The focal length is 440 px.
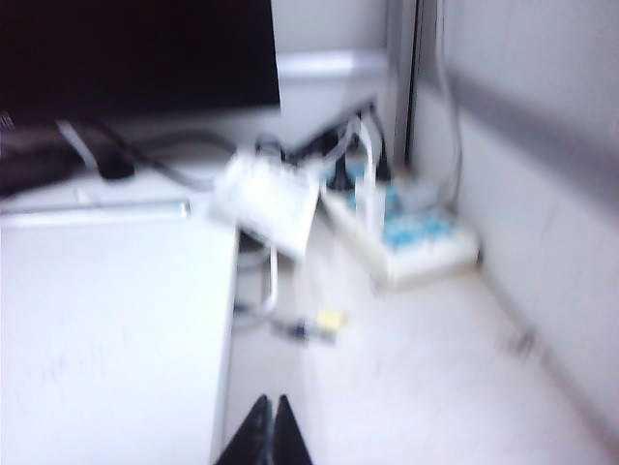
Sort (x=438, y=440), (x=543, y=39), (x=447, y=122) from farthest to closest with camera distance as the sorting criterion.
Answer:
(x=447, y=122)
(x=543, y=39)
(x=438, y=440)

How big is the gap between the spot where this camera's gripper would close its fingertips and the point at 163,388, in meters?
0.182

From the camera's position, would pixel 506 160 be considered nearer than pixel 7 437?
No

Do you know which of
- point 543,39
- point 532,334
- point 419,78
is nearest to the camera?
point 543,39

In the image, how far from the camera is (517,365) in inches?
13.14

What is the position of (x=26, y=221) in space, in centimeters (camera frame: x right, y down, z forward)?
(-28.5, -1.0, 43.6)

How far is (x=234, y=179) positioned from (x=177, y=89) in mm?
106

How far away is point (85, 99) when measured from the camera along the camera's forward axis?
424 mm

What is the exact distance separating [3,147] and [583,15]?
0.612m

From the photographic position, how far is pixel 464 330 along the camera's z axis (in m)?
0.369

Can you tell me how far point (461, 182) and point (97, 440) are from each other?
1.331 ft

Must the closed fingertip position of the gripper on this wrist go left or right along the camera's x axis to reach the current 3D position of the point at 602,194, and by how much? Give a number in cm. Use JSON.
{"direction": "right", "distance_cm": 18.7}

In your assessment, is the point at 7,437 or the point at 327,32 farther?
the point at 327,32

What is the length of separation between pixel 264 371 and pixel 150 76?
11.43 inches

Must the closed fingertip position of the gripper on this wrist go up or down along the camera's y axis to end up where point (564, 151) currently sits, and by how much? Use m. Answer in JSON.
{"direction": "up", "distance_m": 0.092}

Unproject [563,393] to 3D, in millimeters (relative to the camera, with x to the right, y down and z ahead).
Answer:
(174, 114, 310)

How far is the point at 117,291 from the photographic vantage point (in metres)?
0.336

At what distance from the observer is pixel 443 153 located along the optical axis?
530mm

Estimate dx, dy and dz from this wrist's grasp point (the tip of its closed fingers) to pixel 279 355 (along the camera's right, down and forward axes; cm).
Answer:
(-2.0, 6.2, 25.5)

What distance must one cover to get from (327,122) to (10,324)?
18.77 inches

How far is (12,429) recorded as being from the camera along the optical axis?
0.230 meters

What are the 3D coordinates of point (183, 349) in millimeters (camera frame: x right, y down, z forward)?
(-84, 75, 280)

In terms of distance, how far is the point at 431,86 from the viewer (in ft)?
1.838

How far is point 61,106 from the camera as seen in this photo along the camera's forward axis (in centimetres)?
42.5

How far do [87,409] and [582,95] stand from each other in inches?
13.88

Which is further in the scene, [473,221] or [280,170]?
[280,170]

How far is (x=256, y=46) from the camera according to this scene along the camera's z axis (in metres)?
0.413
